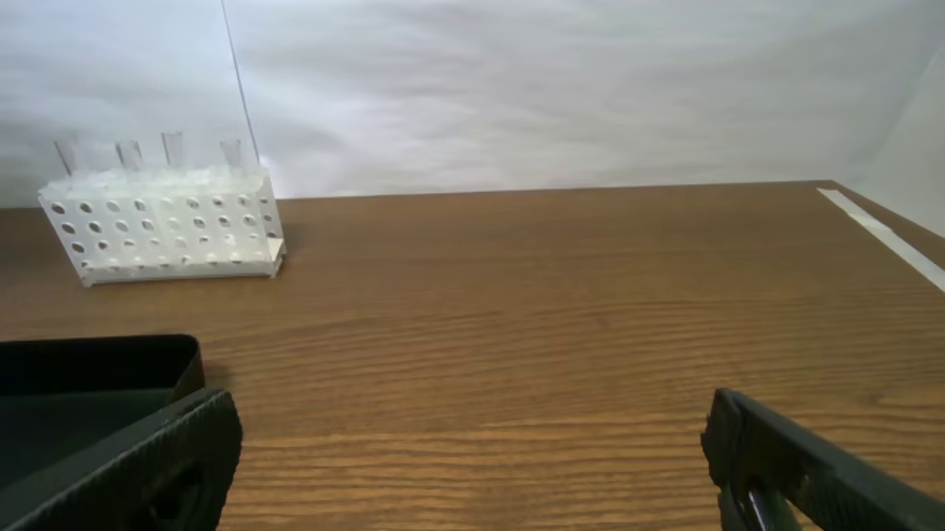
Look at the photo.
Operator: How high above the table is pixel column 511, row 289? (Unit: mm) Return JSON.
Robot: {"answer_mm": 0}
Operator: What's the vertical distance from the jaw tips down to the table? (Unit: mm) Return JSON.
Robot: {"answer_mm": 173}
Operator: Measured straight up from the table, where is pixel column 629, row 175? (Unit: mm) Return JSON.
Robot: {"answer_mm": 17}
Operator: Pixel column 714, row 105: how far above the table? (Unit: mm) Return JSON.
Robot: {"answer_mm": 107}
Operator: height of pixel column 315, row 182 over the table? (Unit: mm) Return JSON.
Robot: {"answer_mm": 19}
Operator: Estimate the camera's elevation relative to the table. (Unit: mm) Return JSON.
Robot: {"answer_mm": 250}
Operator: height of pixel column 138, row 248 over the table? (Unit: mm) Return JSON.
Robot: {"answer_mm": 36}
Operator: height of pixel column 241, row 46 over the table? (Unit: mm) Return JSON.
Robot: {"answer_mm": 178}
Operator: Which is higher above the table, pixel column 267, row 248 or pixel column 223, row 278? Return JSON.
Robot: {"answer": "pixel column 267, row 248"}
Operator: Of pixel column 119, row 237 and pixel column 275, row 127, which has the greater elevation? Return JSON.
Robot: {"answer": "pixel column 275, row 127"}
